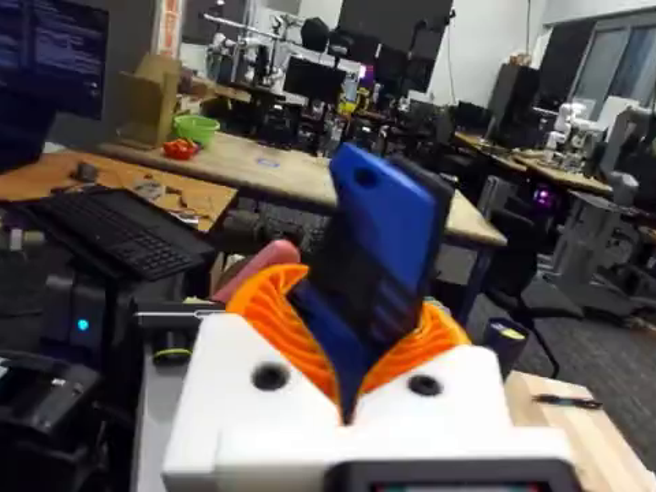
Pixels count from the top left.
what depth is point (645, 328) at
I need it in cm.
Looks like 346.9 cm.
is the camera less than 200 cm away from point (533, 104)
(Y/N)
N.
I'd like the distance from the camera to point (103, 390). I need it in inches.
It's roughly 13.9 in from the lens.
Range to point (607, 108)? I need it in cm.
It's 501.4 cm away.
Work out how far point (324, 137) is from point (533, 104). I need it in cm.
~231.2 cm
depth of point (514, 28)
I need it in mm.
Depth: 5772 mm.
